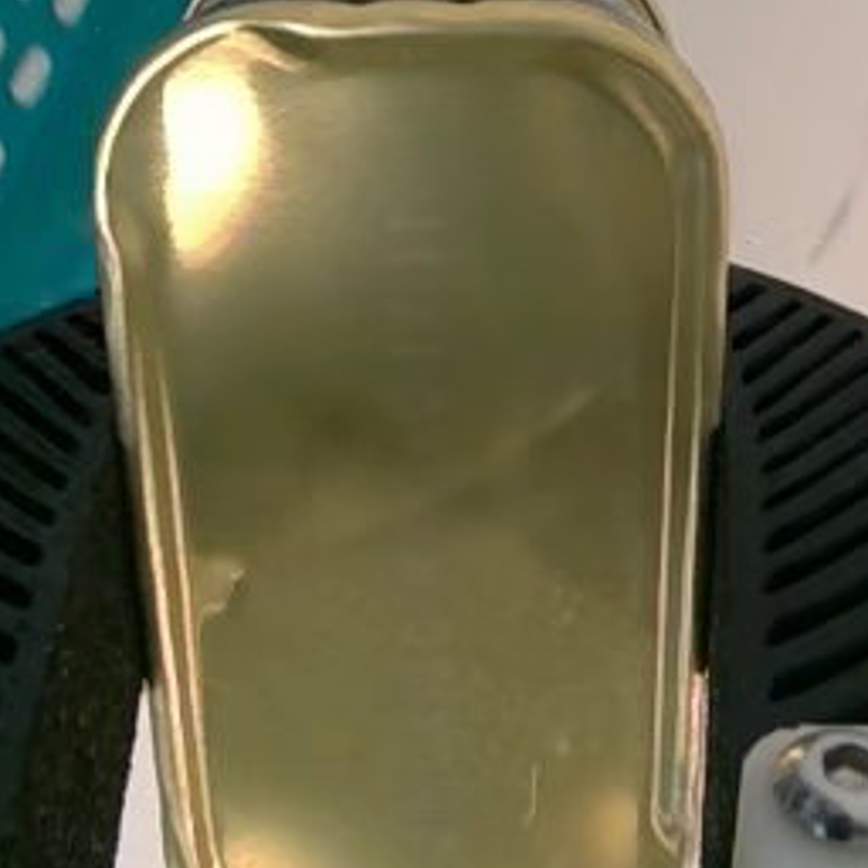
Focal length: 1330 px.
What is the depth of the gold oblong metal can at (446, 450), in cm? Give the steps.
True span ≈ 4.6 cm
Edge pixels: (130, 460), (706, 443)
Span in pixels = √((706 - 130)² + (460 - 443)²) = 576 px
Distance from the camera = focal length × true span / span in pixels = 1330 × 4.6 / 576 = 10.6 cm
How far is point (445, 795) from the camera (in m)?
0.12
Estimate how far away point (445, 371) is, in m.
0.10
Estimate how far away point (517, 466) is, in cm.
10.7
